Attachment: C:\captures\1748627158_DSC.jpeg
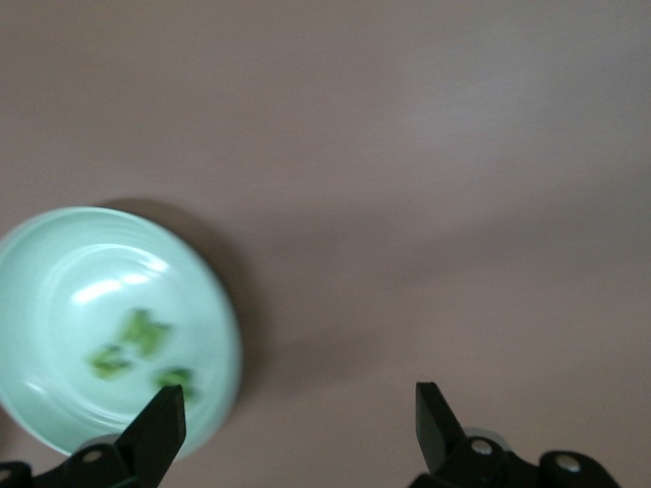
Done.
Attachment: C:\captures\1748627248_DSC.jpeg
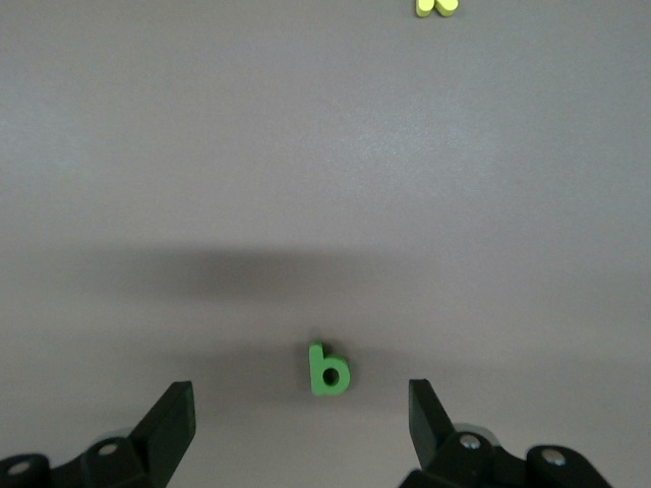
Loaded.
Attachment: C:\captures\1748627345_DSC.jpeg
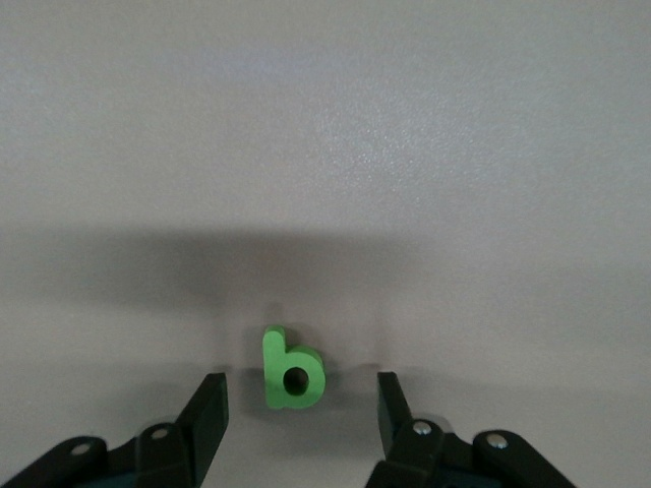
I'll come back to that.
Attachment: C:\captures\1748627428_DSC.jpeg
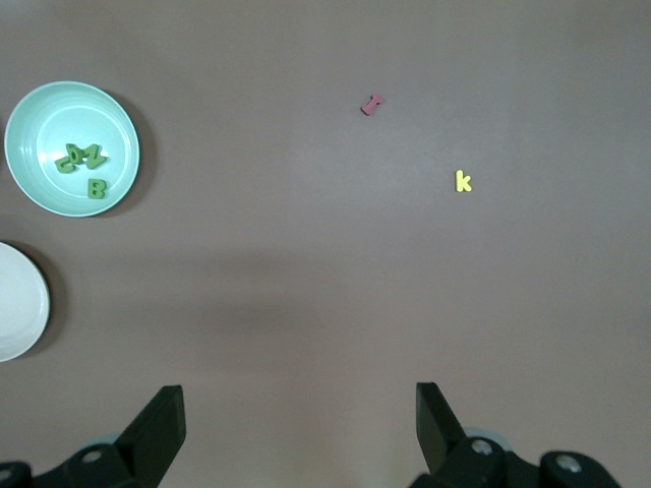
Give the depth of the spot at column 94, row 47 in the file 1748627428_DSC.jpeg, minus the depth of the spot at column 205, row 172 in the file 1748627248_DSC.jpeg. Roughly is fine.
36 centimetres
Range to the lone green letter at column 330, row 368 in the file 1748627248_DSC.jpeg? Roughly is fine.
24 centimetres
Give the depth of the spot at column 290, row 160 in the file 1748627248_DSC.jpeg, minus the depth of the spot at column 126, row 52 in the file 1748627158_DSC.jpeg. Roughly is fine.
-4 centimetres
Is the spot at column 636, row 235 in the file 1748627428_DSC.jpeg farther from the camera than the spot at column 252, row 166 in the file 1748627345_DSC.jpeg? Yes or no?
yes
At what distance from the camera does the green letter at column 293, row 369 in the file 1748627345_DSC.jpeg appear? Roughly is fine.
16 centimetres
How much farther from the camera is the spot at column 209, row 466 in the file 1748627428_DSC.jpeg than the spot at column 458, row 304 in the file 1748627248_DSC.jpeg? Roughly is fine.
43 centimetres
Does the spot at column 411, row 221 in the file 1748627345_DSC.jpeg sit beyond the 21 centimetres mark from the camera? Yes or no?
no
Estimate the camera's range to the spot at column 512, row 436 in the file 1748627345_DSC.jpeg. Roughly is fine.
10 centimetres
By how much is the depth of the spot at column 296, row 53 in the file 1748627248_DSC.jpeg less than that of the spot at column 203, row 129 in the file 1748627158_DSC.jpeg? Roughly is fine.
5 centimetres
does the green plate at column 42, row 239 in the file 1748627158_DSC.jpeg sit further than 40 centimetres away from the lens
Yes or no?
no
